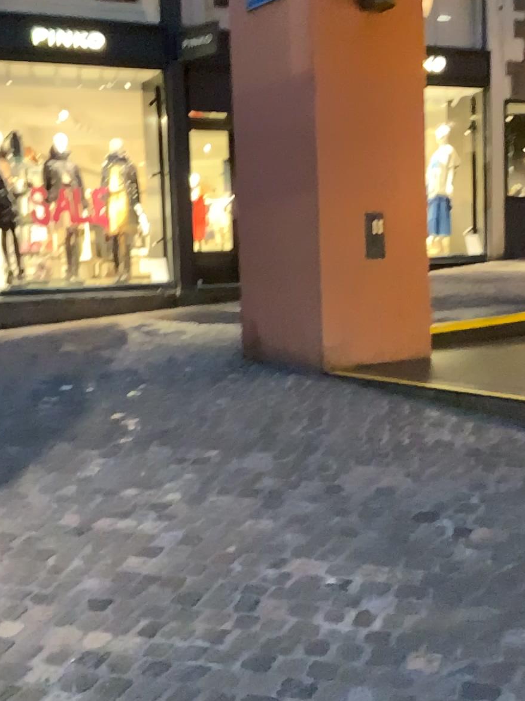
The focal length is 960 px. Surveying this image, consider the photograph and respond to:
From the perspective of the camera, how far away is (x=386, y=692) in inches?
93.9

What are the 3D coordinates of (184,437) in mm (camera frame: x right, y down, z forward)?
(-388, 428, 4778)

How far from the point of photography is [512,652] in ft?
8.22

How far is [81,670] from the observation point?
2.62 m

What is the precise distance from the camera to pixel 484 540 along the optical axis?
10.6 feet

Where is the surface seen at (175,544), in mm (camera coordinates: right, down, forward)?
(-311, 692, 3440)

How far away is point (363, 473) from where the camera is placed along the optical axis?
4044mm

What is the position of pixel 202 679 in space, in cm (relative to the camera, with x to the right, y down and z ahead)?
(-16, 86, 252)

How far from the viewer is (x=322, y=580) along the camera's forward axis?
3049 millimetres

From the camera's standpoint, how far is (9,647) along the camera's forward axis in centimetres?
278

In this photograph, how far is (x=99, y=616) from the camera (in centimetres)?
293

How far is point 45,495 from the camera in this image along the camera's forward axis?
4069mm
